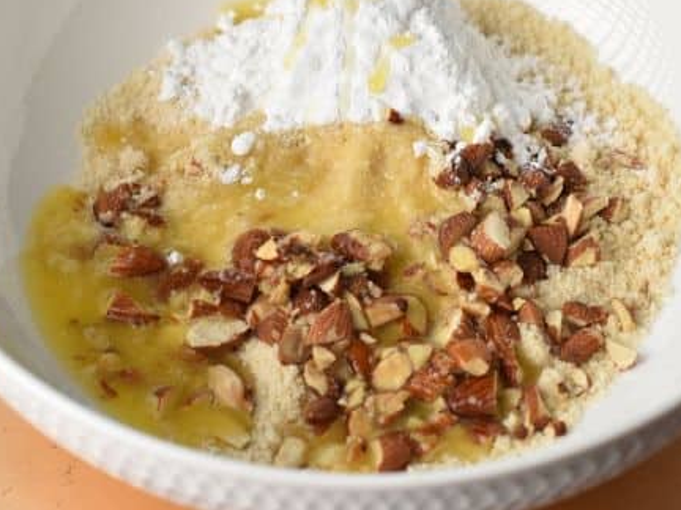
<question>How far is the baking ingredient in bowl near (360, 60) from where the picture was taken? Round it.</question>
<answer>Depth: 50 centimetres.</answer>
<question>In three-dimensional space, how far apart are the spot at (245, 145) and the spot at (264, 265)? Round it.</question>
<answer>That's roughly 4 centimetres.</answer>
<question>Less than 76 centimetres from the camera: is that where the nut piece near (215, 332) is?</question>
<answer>yes</answer>
